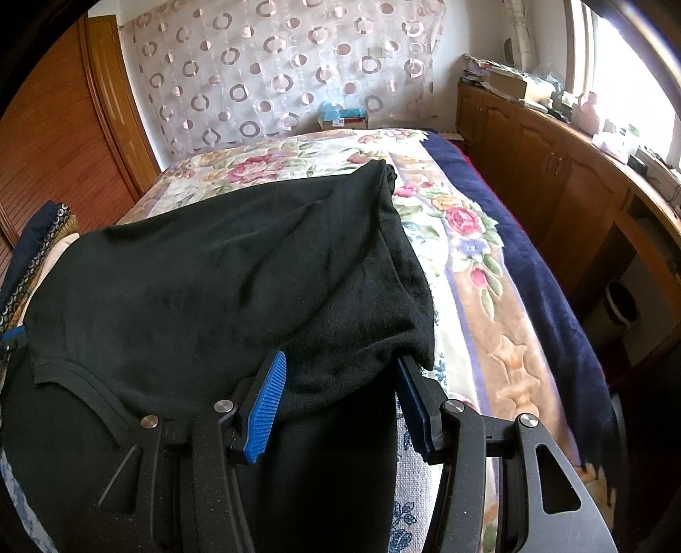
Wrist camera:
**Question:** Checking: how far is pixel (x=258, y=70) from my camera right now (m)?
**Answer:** 1.24 metres

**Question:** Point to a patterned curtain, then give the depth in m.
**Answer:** (x=277, y=72), 1.28 metres

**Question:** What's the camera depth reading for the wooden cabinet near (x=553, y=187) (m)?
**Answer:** 0.84 metres

